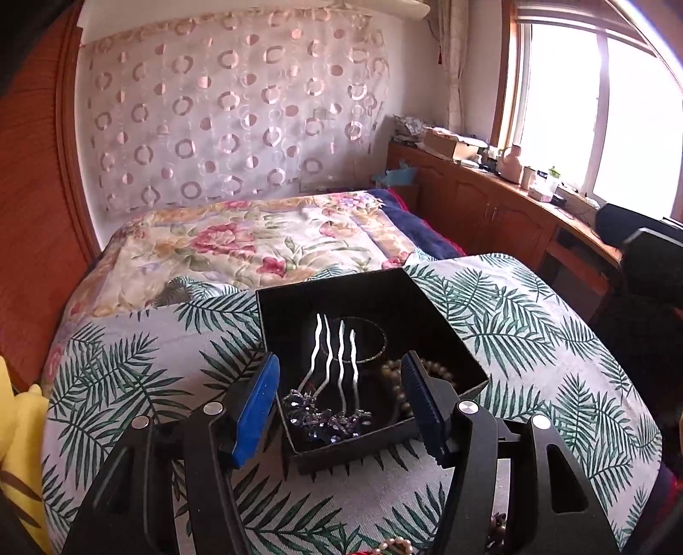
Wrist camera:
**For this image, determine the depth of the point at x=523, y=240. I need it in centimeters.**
roughly 109.7 cm

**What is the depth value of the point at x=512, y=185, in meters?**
roughly 1.195 m

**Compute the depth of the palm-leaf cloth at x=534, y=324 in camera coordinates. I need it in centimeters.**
roughly 26.5 cm

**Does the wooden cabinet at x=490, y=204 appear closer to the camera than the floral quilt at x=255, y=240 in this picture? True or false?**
false

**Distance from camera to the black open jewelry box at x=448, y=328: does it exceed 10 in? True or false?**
false

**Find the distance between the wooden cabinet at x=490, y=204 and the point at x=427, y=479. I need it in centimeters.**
roughly 148.1 cm

